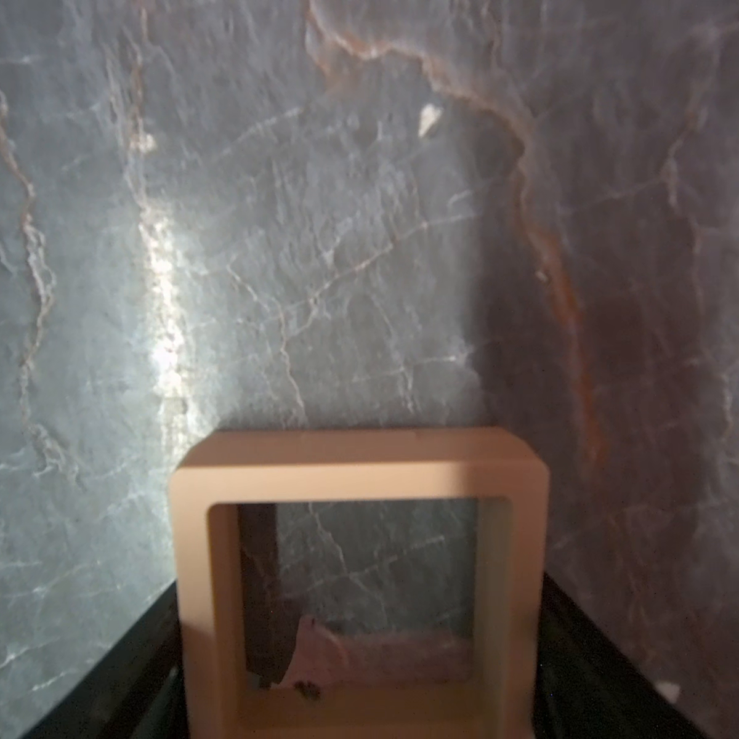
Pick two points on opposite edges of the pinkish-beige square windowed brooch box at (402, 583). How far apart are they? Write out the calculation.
Physical size ≈ 6.7 cm
Endpoints: (177, 583), (541, 583)
Size in pixels = 541 - 177 = 364 px
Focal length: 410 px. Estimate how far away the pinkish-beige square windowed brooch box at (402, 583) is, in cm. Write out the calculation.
Depth = focal length · physical size / size in pixels = 410 · 6.7 / 364 = 7.5 cm
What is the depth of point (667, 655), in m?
0.10
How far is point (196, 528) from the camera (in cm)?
7.4
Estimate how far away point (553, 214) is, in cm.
8.9
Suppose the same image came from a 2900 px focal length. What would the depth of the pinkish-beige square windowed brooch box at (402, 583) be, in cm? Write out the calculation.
Depth = focal length · physical size / size in pixels = 2900 · 6.7 / 364 = 53.4 cm
